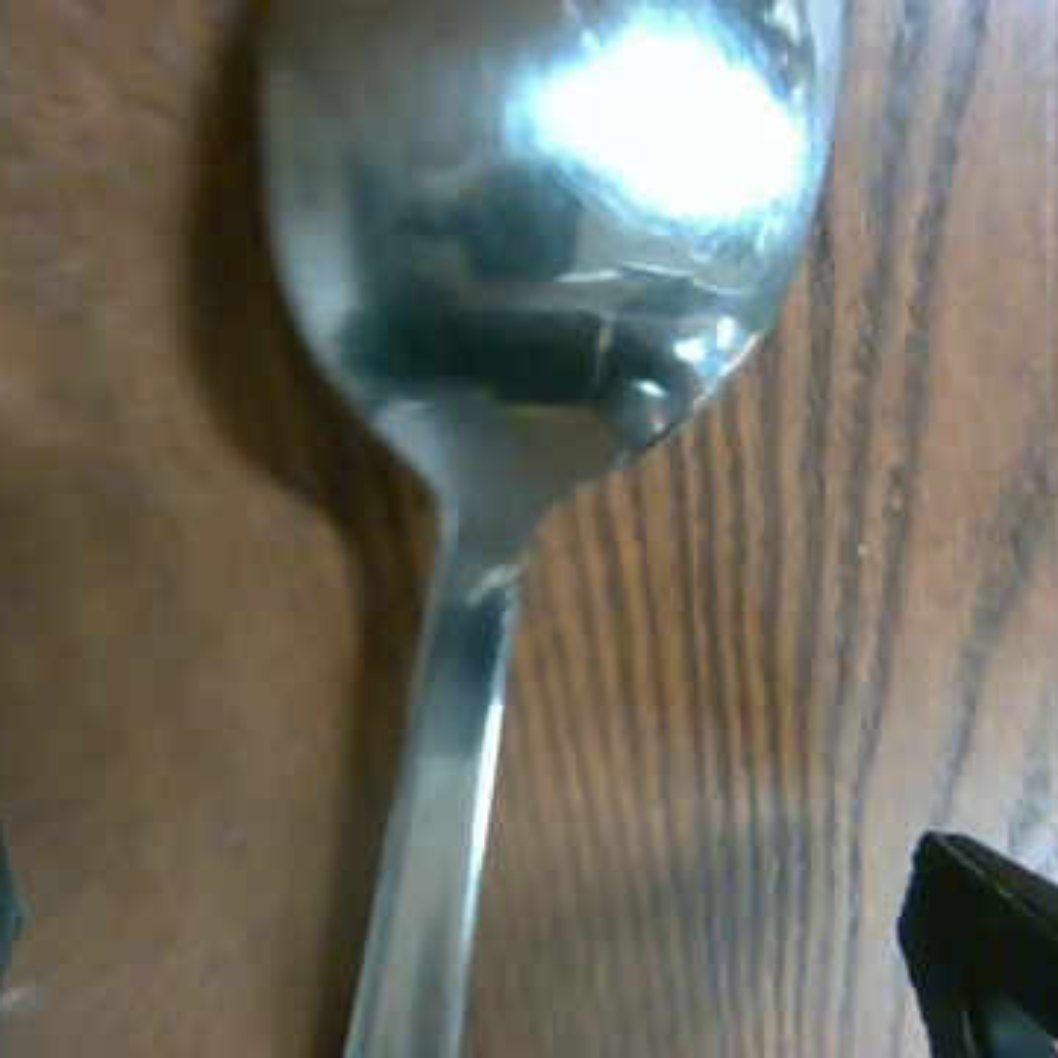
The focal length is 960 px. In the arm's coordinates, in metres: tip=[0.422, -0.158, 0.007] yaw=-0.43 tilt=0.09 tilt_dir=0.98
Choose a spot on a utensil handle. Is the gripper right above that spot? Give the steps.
Utensil handle: at (415, 968)
Spot straight below the gripper: (447, 828)
Offset right in the image ≈ -0.004 m
Offset up in the image ≈ -0.018 m
Image right, in the arm's axes = (cos(yaw), sin(yaw)) = (cos(-0.43), sin(-0.43)) = (0.909, -0.417)
Image up, in the arm's axes = (-sin(yaw), cos(yaw)) = (0.417, 0.909)
Move = offset right × image right + offset up × image up = -0.004 × (0.909, -0.417) + (-0.018) × (0.417, 0.909) = (-0.011, -0.015) m
Target = tip + move = (0.422, -0.158) + (-0.011, -0.015) = (0.411, -0.173) m
Length of the move = √((-0.011)² + (-0.015)²) = 0.019 m
Lined up (within 0.02 m)? 0.019 < 0.02, so yes
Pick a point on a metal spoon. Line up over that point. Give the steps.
Metal spoon: at (548, 157)
Spot straight below the gripper: (447, 828)
Offset right in the image ≈ 0.007 m
Offset up in the image ≈ 0.067 m
Image right, in the arm's axes = (cos(yaw), sin(yaw)) = (cos(-0.43), sin(-0.43)) = (0.909, -0.417)
Image up, in the arm's axes = (-sin(yaw), cos(yaw)) = (0.417, 0.909)
Move = offset right × image right + offset up × image up = 0.007 × (0.909, -0.417) + 0.067 × (0.417, 0.909) = (0.034, 0.058) m
Target = tip + move = (0.422, -0.158) + (0.034, 0.058) = (0.456, -0.100) m
Length of the move = √(0.034² + 0.058²) = 0.067 m
Lined up before moving (within 0.02 m)? 0.067 ≥ 0.02, so no
